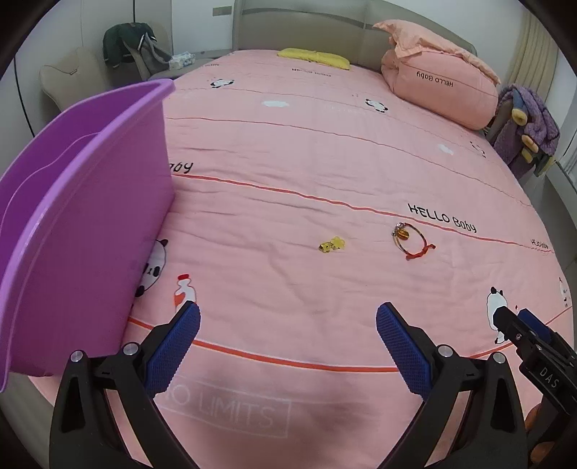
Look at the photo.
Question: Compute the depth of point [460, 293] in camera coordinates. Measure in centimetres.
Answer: 26.5

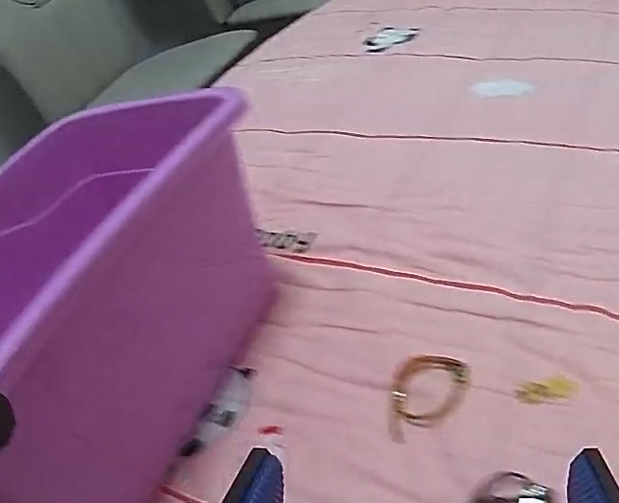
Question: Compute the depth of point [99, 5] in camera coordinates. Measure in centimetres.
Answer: 140.9

